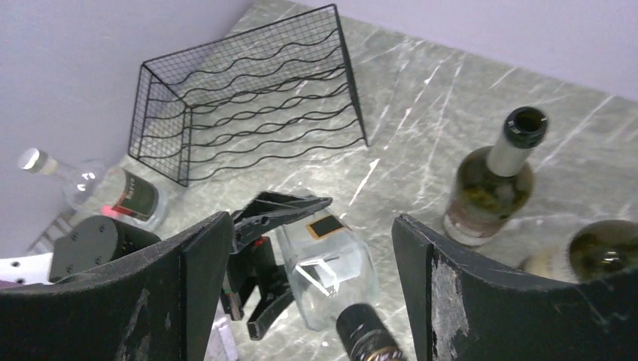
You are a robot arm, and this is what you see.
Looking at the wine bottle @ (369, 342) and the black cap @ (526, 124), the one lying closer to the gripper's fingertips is the wine bottle.
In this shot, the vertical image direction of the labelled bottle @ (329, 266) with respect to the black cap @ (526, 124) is down.
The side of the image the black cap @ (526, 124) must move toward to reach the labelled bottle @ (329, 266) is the left.
